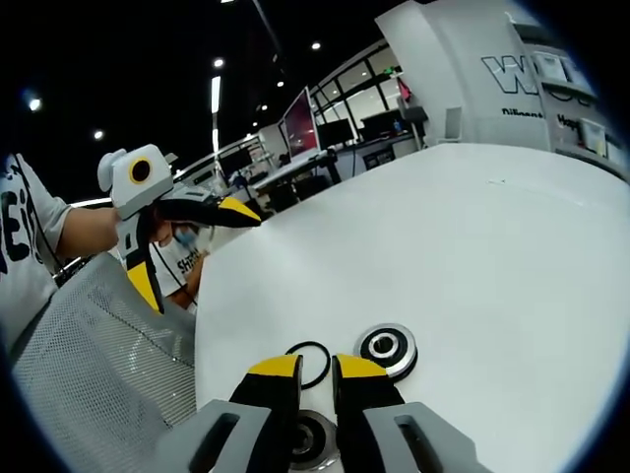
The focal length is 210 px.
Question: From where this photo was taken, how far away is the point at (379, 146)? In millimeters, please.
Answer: Roughly 1895 mm from the viewpoint.

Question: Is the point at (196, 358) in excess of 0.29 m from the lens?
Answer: no

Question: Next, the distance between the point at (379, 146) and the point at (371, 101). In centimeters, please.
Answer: My estimate is 196.5 cm.

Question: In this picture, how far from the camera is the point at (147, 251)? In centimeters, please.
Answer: The camera is 14.0 cm from the point at (147, 251).

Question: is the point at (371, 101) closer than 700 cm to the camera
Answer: yes

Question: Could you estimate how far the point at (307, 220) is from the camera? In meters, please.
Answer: The depth is 0.450 m.

